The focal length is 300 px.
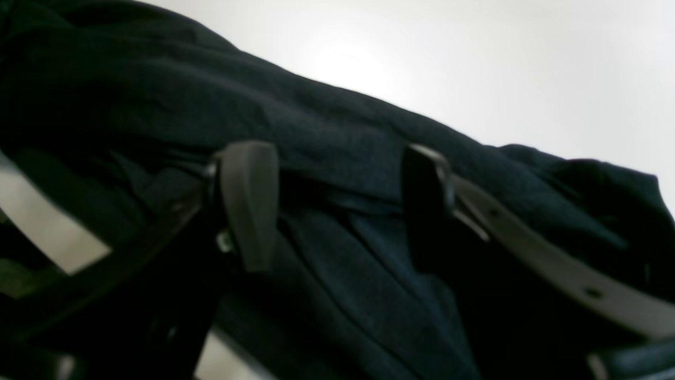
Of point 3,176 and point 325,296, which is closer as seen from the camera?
point 325,296

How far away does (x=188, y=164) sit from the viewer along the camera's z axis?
0.521 ft

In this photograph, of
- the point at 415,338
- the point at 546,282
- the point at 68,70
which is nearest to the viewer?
the point at 546,282

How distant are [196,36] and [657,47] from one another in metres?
0.296

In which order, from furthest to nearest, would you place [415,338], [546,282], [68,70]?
1. [68,70]
2. [415,338]
3. [546,282]

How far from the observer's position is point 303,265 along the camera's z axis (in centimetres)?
14.0

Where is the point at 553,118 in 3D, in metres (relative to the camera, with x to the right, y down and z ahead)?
(0.129, -0.043, 0.179)

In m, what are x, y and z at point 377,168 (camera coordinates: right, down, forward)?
(0.020, -0.011, 0.146)

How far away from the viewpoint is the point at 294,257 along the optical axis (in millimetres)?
140

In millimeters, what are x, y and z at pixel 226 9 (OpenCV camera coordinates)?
(-85, -138, 228)

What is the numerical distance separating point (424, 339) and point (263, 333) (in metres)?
0.070

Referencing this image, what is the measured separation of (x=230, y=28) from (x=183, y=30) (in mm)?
39

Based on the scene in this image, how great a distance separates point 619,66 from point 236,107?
0.772ft

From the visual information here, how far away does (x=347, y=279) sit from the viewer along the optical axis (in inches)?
5.34

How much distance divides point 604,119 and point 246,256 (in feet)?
0.701

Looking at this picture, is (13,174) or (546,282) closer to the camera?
(546,282)

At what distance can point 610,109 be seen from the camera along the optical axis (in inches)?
7.00

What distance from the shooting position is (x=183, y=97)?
0.160 meters

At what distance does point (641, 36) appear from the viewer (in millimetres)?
192

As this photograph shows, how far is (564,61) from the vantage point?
19.0cm

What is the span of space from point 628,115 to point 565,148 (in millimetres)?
46

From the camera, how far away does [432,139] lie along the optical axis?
0.150 meters

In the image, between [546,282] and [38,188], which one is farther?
[38,188]
